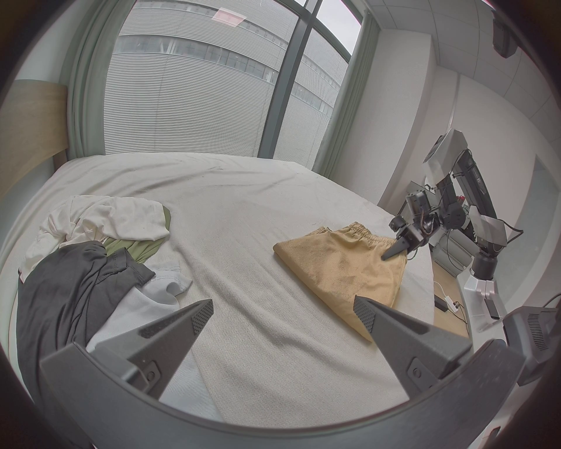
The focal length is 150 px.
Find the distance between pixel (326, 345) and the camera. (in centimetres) 17.8 cm.
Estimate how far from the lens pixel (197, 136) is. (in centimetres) 98.5 cm.
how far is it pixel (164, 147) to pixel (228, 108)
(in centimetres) 59.0 cm.
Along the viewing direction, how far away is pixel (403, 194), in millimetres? 1920 mm.
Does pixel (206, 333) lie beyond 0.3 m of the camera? No.
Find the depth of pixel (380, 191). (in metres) 1.702 m.
